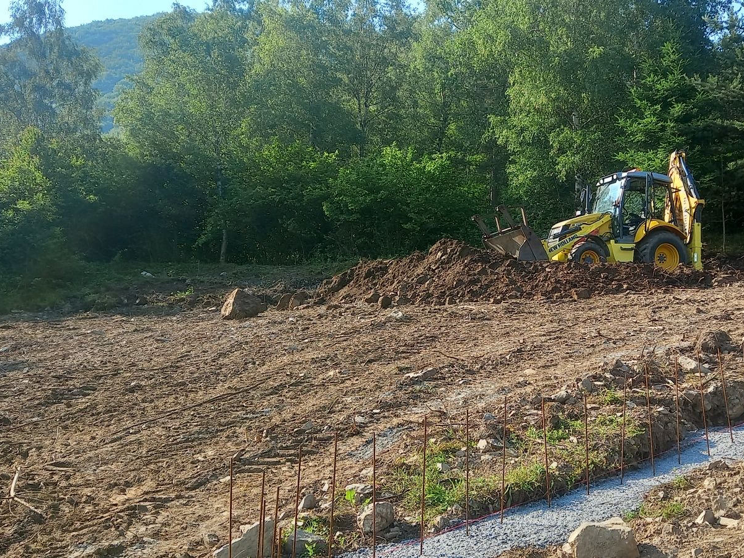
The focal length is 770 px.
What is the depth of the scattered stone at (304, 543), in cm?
402.7
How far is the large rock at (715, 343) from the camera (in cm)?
751.2
